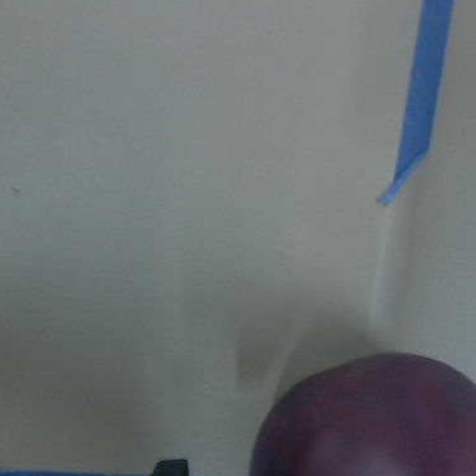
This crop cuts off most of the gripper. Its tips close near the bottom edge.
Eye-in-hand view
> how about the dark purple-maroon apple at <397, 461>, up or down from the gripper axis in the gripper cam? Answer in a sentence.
In this camera frame, the fingers aim at the dark purple-maroon apple at <397, 461> once they move up.
